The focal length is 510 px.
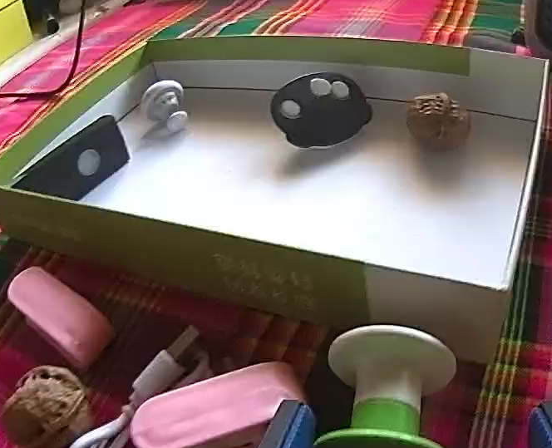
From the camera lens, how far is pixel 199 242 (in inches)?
6.25

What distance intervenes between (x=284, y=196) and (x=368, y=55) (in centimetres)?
9.1

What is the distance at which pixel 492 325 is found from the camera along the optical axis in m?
0.12

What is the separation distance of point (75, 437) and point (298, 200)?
127 millimetres

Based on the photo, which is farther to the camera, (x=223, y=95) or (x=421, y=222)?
(x=223, y=95)

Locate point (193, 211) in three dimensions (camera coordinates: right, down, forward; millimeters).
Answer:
(-37, -6, 224)

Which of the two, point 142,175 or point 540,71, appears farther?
point 142,175

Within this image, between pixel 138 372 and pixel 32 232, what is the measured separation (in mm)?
99

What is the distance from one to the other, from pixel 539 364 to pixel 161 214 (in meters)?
0.17

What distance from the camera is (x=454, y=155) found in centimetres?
21.5

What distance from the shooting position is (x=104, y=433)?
0.457ft

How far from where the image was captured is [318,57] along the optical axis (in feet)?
0.86

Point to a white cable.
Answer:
(121,425)

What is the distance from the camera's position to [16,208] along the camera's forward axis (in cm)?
21.4

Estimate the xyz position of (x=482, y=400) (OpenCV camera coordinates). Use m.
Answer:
(0.058, 0.051, 0.132)

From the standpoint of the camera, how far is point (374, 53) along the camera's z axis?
24.7 centimetres

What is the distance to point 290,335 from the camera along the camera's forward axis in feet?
0.54

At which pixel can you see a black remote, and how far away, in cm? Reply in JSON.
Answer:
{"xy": [321, 110], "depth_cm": 23.3}

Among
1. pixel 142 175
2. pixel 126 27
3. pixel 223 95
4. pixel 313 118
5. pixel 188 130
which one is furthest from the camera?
pixel 126 27
